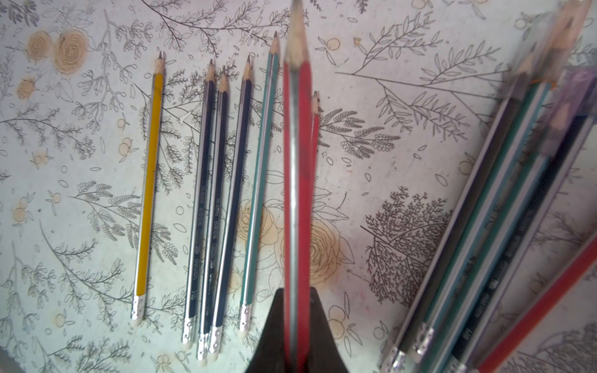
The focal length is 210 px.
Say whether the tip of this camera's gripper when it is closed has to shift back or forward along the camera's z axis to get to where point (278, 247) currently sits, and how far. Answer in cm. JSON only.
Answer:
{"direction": "forward", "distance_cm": 3.9}

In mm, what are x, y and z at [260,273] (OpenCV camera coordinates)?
(-22, 54, 135)

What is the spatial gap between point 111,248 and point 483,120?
0.861 ft

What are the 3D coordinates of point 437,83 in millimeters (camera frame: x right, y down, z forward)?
(85, -56, 125)

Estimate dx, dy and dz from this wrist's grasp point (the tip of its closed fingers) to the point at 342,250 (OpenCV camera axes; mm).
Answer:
(28, -13, 31)

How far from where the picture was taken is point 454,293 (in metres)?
0.115

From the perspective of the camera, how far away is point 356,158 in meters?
0.130

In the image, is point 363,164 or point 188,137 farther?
point 188,137

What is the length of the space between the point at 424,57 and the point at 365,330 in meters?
0.156

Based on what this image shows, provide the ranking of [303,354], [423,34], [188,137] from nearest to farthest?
[303,354]
[423,34]
[188,137]

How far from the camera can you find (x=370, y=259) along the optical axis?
4.85 inches

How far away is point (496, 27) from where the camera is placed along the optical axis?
0.122 meters

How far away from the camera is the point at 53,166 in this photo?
177mm

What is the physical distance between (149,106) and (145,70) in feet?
0.095

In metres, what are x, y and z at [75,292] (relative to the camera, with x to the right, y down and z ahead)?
(-0.170, 0.079, 0.162)

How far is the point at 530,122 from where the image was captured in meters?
0.110

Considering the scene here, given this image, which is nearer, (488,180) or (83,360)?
(488,180)

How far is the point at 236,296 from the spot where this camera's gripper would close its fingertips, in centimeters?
6.0

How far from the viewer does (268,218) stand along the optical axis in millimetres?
138

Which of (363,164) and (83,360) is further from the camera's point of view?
(83,360)

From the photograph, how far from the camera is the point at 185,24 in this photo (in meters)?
0.164

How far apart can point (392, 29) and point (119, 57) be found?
0.212 meters

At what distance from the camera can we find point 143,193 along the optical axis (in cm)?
15.0

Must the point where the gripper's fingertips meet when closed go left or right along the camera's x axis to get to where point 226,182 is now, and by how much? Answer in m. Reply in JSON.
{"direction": "left", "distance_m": 0.048}

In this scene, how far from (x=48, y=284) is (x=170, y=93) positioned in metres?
0.174

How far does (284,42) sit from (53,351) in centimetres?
27.8

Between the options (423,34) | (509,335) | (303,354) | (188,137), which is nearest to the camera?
(303,354)
